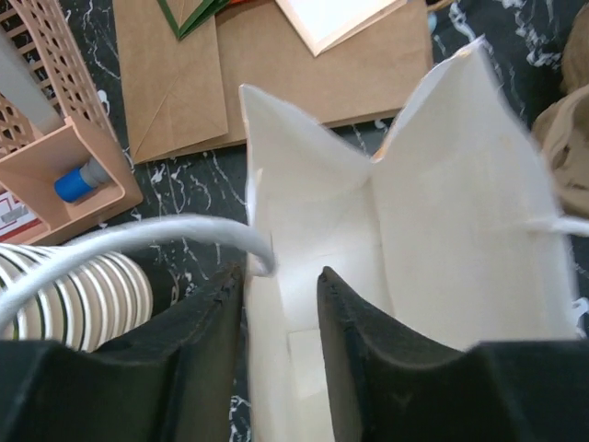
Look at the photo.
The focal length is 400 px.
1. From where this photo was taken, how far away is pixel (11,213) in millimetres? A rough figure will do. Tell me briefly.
Estimated at 379 millimetres.
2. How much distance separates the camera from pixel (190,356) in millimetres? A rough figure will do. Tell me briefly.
Close to 76 millimetres.
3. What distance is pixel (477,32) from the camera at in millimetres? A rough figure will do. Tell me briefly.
Somewhere near 412 millimetres.
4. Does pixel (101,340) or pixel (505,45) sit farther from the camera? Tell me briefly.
Pixel (505,45) is more distant.
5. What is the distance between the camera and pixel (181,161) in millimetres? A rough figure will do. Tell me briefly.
The depth is 418 millimetres.
